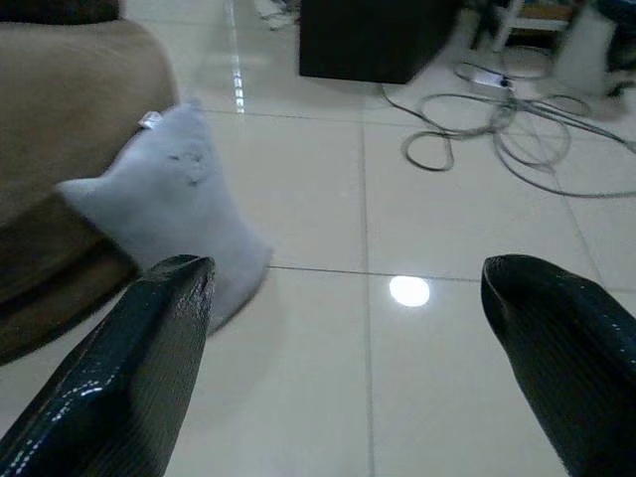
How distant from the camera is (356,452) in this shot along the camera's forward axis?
67.2 centimetres

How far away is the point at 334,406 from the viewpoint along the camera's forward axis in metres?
0.718

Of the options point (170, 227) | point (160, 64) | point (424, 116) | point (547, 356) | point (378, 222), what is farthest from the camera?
point (424, 116)

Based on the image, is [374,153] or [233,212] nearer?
[233,212]

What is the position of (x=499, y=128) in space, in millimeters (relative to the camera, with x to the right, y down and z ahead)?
(549, -313, 1215)

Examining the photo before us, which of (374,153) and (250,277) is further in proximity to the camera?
(374,153)

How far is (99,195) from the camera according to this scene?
1.892ft

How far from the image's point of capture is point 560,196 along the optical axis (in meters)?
1.044

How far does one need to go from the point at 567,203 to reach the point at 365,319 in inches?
24.81

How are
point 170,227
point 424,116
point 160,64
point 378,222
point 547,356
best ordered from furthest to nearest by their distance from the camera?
point 424,116
point 378,222
point 160,64
point 170,227
point 547,356

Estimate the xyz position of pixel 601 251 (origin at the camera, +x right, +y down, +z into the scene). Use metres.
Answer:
(0.660, 0.045, 0.934)

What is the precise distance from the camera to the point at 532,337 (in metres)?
0.081

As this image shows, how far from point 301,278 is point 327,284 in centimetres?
5.8

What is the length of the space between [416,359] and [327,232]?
349 mm

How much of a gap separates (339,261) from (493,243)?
36.9 centimetres

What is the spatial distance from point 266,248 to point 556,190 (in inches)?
30.34

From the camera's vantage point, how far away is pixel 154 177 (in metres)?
0.619

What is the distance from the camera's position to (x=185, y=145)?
2.168 ft

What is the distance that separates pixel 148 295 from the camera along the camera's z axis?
0.235 feet

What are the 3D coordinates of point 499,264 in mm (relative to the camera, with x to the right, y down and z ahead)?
(43, 7, 94)

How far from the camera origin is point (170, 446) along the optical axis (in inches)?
3.04

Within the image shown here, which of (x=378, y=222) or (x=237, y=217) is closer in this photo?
(x=237, y=217)

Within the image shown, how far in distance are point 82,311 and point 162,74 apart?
499 mm
